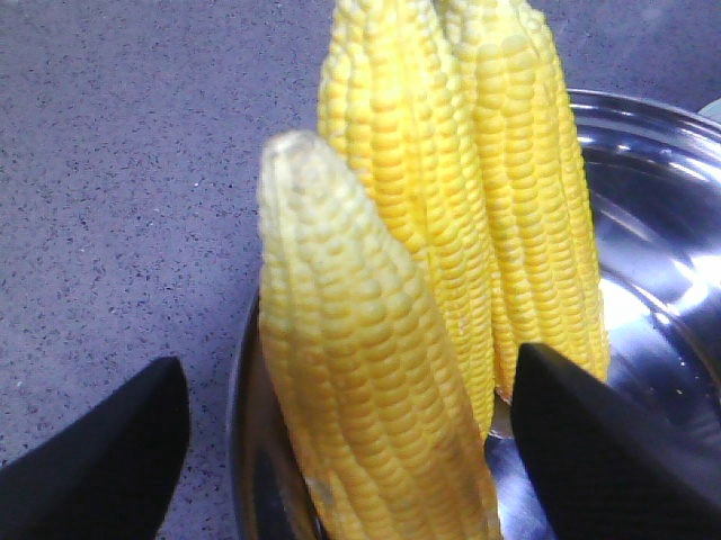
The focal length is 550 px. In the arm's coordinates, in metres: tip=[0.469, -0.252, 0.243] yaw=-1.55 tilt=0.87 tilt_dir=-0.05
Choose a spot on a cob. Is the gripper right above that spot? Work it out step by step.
Cob: pixel (358, 353)
Spot straight below the gripper: (348, 384)
Gap right in the image ≈ 0.002 m
Gap up in the image ≈ 0.004 m
Image right, in the arm's axes = (cos(yaw), sin(yaw)) = (cos(-1.55), sin(-1.55)) = (0.021, -1.000)
Image up, in the arm's axes = (-sin(yaw), cos(yaw)) = (1.000, 0.021)
Move = gap right × image right + gap up × image up = 0.002 × (0.021, -1.000) + 0.004 × (1.000, 0.021) = (0.004, -0.002) m
New position = tip + move = (0.469, -0.252) + (0.004, -0.002) = (0.473, -0.254) m
Length of the move = √(0.004² + (-0.002)²) = 0.004 m
Lined up (within 0.02 m)? 0.004 < 0.02, so yes
